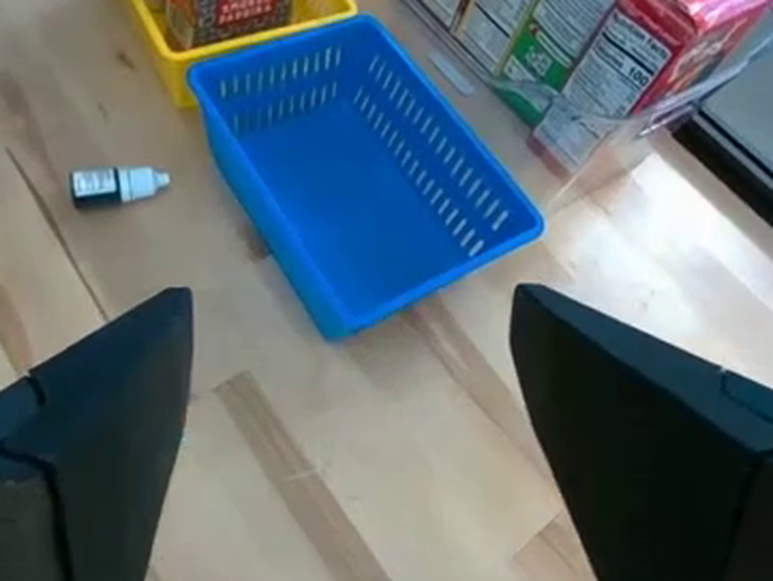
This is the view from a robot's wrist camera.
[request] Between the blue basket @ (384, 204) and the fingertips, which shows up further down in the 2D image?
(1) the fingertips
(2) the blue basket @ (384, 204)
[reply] (1) the fingertips
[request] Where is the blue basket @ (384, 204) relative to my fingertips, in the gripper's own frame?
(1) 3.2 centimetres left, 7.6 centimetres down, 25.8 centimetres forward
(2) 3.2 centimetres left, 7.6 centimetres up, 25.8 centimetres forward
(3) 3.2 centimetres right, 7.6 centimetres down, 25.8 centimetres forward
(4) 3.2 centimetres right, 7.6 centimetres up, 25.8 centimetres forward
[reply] (3) 3.2 centimetres right, 7.6 centimetres down, 25.8 centimetres forward
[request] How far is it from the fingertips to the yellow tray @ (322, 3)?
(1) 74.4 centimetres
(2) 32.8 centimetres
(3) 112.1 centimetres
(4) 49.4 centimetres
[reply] (2) 32.8 centimetres
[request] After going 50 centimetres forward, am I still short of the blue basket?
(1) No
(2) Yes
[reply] (1) No
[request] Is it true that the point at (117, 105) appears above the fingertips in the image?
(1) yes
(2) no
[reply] (1) yes
